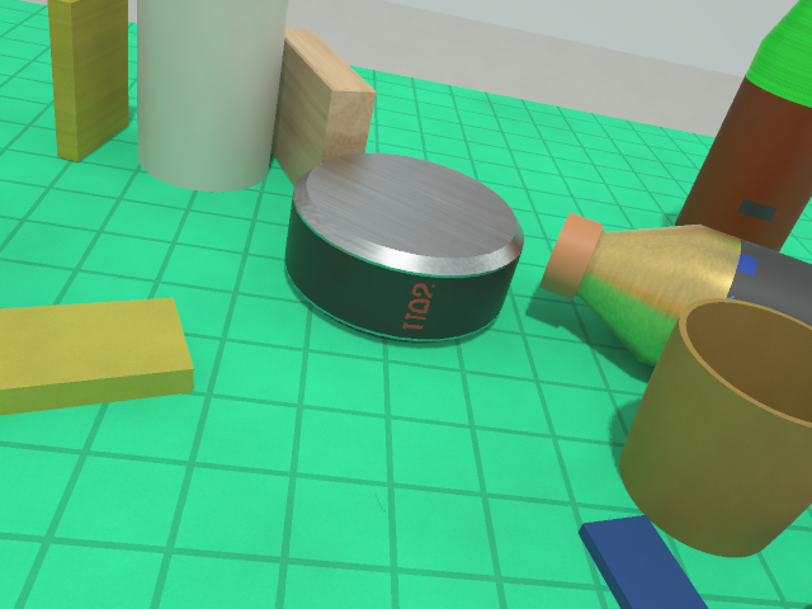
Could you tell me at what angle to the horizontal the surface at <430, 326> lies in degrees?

90

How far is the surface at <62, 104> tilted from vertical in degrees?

0

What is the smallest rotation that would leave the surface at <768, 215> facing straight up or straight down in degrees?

90

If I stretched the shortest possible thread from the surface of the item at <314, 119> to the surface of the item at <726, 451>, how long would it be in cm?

15.0

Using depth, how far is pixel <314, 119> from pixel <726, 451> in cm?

20.1

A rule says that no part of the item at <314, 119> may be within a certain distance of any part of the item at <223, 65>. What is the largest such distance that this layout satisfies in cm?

0.5

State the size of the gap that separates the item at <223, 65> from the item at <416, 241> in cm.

4.2

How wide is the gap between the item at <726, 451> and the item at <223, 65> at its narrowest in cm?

18.5

